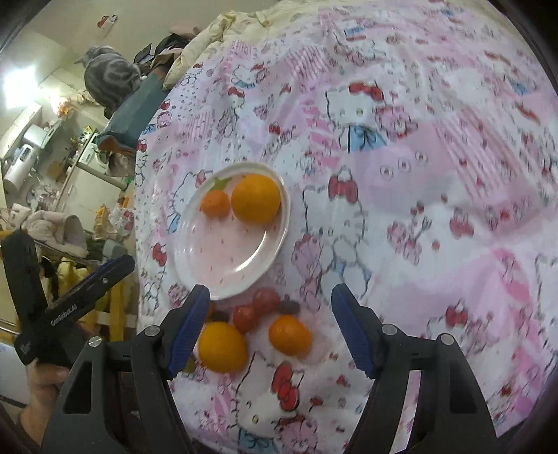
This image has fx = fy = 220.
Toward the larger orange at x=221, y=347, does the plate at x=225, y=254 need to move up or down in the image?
Down.
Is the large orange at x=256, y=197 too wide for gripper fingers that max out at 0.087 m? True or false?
False.
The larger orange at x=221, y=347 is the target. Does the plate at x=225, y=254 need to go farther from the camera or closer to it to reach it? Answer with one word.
Closer.
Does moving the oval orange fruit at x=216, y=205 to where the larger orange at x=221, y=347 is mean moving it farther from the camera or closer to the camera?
Closer.
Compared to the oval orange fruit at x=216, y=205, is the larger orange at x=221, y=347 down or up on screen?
Down.
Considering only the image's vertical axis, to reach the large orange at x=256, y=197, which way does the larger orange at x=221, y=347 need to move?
Up.
